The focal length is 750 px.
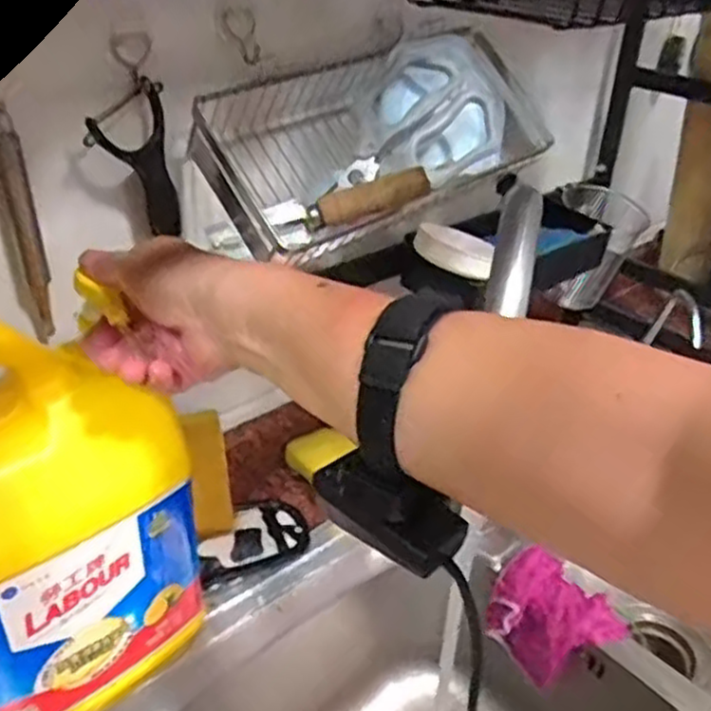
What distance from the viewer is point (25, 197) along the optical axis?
0.480 metres

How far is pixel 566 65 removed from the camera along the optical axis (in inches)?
33.19

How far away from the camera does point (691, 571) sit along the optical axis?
0.231m

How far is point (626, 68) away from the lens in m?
0.779

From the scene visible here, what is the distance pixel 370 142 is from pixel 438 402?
0.339 meters

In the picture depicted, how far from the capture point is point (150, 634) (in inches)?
20.34

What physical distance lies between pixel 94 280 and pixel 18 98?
0.139 metres

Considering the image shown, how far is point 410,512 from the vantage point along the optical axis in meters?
0.326

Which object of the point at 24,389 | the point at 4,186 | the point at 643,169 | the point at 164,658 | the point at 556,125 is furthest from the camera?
the point at 643,169

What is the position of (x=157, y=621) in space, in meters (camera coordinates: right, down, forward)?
(-0.136, 0.182, 0.515)

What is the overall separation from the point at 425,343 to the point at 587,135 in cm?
68.5

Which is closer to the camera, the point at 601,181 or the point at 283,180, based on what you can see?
the point at 283,180

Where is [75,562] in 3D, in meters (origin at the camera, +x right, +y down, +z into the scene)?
(-0.162, 0.120, 0.436)

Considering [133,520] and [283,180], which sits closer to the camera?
[133,520]

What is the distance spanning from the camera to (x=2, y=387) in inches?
16.39

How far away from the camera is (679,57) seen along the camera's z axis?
0.939 m

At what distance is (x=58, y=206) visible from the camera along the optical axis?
51.9 cm

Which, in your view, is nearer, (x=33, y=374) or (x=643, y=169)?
(x=33, y=374)

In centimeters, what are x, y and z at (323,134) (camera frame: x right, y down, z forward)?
(-2.6, -18.1, 61.5)

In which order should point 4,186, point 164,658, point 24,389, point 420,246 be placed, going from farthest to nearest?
point 420,246, point 164,658, point 4,186, point 24,389

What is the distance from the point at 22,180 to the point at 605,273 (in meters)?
0.633

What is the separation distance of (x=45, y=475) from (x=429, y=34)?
45.5 centimetres

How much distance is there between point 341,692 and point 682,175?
692 mm
